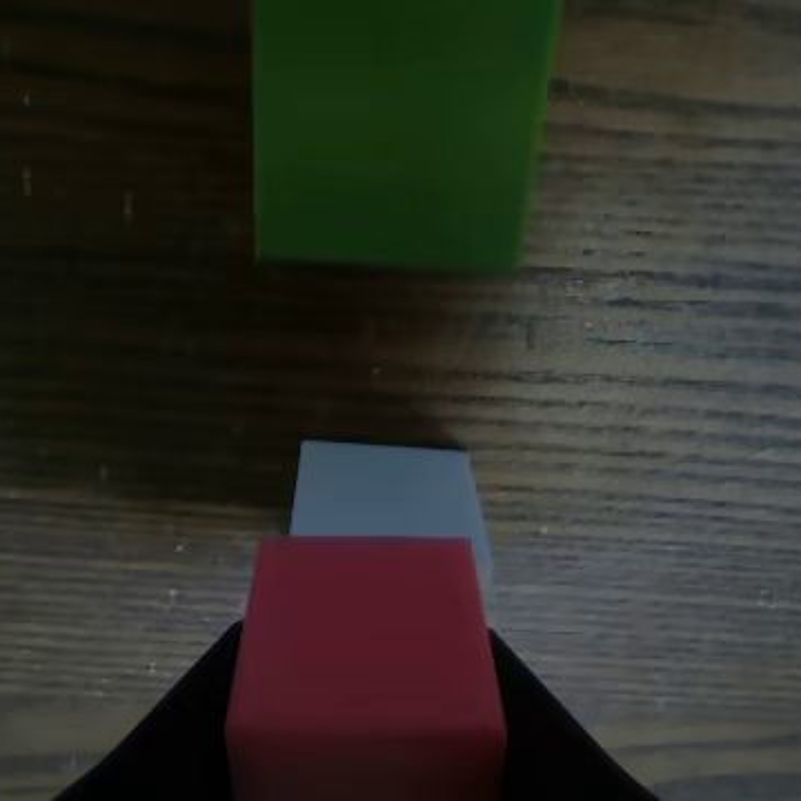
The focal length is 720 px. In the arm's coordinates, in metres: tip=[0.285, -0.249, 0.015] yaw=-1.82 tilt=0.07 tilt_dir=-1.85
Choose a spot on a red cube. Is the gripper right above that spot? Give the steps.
Red cube: pixel (366, 708)
Spot straight below the gripper: (353, 545)
Gap right in the picture ≈ 0.001 m
Gap up in the picture ≈ 0.019 m, ignoring height (the point only appears below the landing spot because of the viewpoint)
Picture right, in the arm's axes = (cos(yaw), sin(yaw)) = (cos(-1.82), sin(-1.82)) = (-0.247, -0.969)
Picture up, in the arm's axes = (-sin(yaw), cos(yaw)) = (0.969, -0.247)
Move = gap right · picture right + gap up · picture up = 0.001 · (-0.247, -0.969) + 0.019 · (0.969, -0.247) = (0.018, -0.006) m
Goal = tip + move = (0.285, -0.249) + (0.018, -0.006) = (0.303, -0.255) m
Length of the move = √(0.018² + (-0.006)²) = 0.019 m
Lined up (within 0.02 m)? 0.019 < 0.02, so yes
